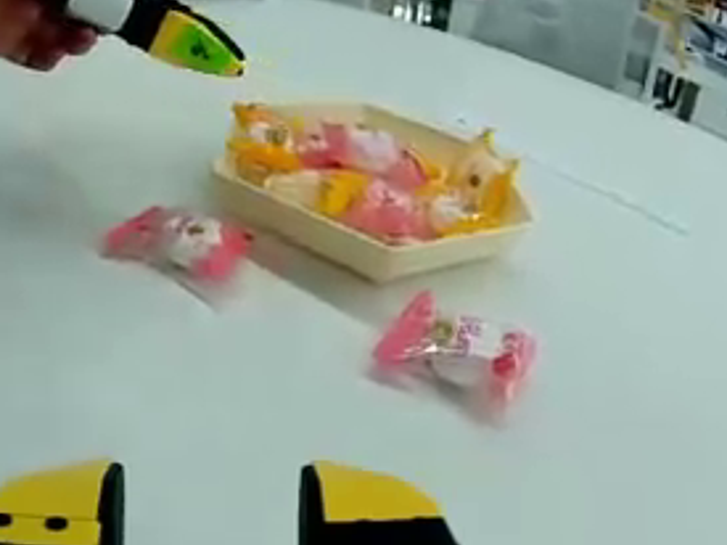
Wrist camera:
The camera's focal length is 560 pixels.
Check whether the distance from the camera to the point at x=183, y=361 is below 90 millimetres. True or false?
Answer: False
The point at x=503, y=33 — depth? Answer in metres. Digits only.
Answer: 1.428
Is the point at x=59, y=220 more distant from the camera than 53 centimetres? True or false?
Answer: False
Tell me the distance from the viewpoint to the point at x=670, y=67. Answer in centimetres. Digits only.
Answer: 198.5
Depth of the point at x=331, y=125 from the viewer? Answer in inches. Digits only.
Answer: 14.0
